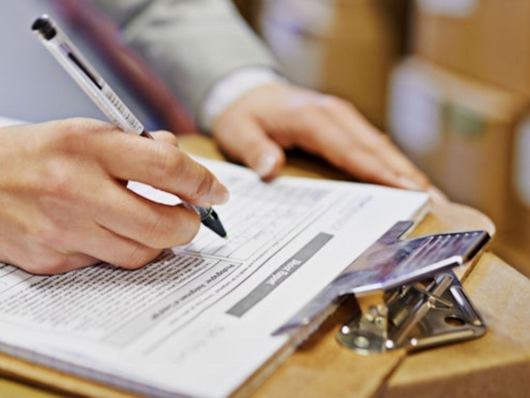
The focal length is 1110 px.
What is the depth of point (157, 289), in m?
0.523
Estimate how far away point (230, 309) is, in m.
0.502
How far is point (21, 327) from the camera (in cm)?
48.9
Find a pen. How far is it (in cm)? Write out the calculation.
Position in the image: (105, 97)
Opposite edges: (37, 18), (226, 235)
Span in the image = sqrt((226 - 37)**2 + (235 - 18)**2) = 288 px
Physical span ~ 13.5 cm
Depth = focal length * physical span / span in the image = 1110 * 13.5 / 288 = 52.0 cm
